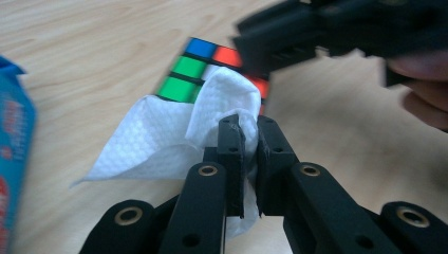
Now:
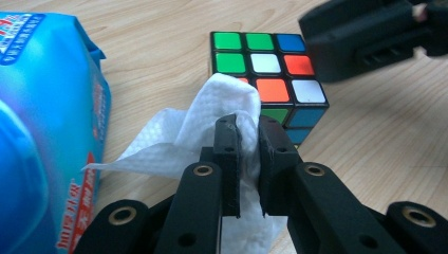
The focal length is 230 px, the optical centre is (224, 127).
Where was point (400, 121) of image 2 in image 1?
[328, 114]
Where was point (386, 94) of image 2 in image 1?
[316, 91]
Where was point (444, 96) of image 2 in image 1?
[366, 89]
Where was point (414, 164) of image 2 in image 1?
[339, 153]
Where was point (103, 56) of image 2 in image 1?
[20, 71]
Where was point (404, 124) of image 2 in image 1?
[331, 117]
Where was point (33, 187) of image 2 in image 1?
out of view
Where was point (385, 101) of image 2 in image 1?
[315, 97]
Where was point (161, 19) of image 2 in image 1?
[95, 29]
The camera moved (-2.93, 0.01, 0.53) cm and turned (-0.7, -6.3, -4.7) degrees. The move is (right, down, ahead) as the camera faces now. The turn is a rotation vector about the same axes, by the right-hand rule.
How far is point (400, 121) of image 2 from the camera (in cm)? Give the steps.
In image 1: (328, 114)
Lens distortion: small
Corrected for the turn = (328, 114) rotated by (0.7, 6.3, 4.7) degrees = (361, 120)
Parallax in x = 361 - 400 = -39 px
Pixels from centre = 361 - 224 = 137 px
Depth = (focal length · move right - pixels from centre · move ahead) / parallax = (230 · (-2.93) - 137 · 0.53) / (-39) = (-673.9 - 72.61) / (-39) = -746.51 / (-39) = 19.1 cm
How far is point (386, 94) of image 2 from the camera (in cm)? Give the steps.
In image 1: (316, 91)
Lens distortion: small
Corrected for the turn = (316, 91) rotated by (0.7, 6.3, 4.7) degrees = (350, 95)
Parallax in x = 350 - 386 = -36 px
Pixels from centre = 350 - 224 = 126 px
Depth = (focal length · move right - pixels from centre · move ahead) / parallax = (230 · (-2.93) - 126 · 0.53) / (-36) = (-673.9 - 66.78) / (-36) = -740.68 / (-36) = 20.6 cm
